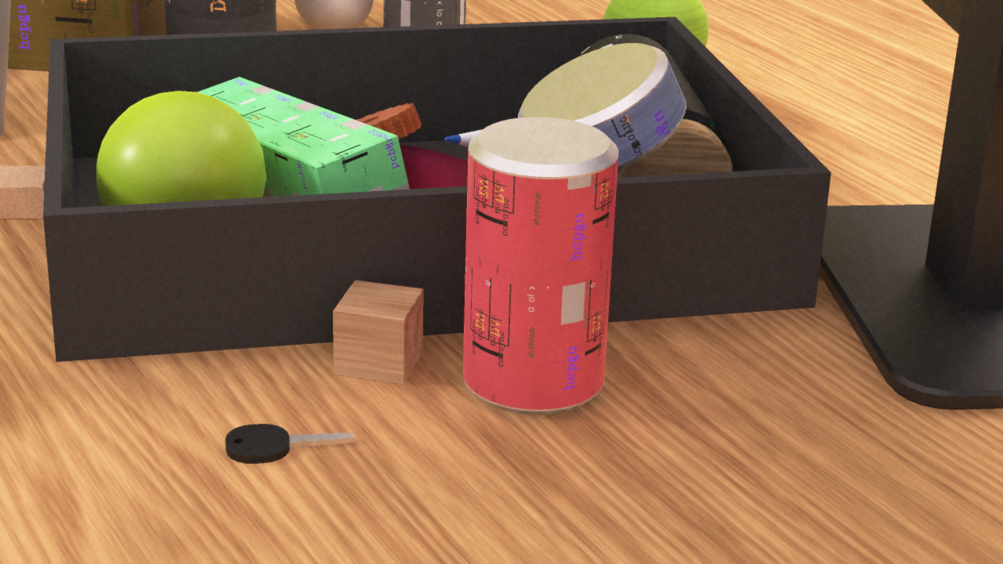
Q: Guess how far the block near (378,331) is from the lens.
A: Around 0.817 m.
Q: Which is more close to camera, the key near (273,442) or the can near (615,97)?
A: The key.
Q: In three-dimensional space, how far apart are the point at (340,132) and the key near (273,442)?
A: Around 0.206 m.
